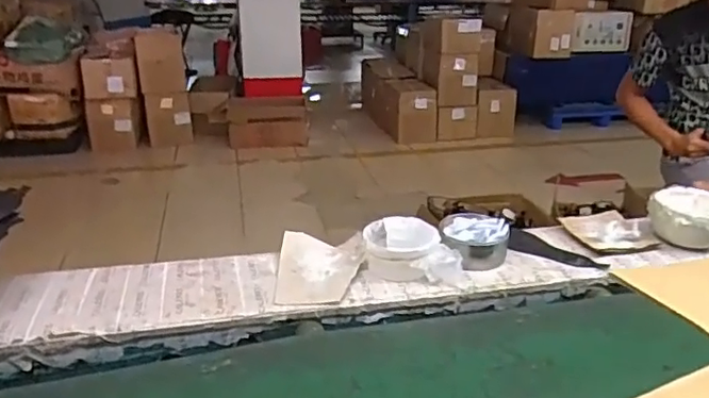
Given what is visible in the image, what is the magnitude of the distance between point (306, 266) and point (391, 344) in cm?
23.0

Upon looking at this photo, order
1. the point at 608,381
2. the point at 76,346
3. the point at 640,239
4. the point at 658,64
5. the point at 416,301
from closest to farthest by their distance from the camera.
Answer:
the point at 608,381 → the point at 76,346 → the point at 416,301 → the point at 640,239 → the point at 658,64

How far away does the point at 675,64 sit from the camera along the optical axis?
1.71 m

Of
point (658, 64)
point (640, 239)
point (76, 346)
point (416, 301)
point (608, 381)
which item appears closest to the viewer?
point (608, 381)

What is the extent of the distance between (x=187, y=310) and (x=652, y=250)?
78.9 cm

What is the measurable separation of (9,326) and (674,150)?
1.65m

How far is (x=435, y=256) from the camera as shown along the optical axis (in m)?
0.98

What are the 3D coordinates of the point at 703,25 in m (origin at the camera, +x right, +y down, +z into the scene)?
(0.922, -0.460, 1.624)

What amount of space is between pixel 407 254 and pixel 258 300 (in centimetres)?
23.5

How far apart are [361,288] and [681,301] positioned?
0.45 metres

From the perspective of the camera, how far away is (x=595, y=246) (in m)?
1.09

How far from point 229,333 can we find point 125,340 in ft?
0.46

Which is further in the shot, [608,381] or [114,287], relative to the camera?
[114,287]

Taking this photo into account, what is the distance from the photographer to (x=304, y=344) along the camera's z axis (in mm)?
866

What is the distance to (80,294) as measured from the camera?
0.94m

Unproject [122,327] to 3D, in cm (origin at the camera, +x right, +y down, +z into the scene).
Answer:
(-32.2, 17.9, 88.1)

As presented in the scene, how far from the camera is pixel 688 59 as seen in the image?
167.8 cm

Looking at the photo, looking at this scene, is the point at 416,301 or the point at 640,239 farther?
the point at 640,239

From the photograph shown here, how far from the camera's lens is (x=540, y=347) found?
0.84 metres

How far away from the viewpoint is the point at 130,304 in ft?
3.03

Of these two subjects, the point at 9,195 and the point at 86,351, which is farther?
the point at 9,195

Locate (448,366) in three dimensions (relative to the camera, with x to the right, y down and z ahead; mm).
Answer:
(125, 223, 821)

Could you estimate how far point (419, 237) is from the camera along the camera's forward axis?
3.353ft
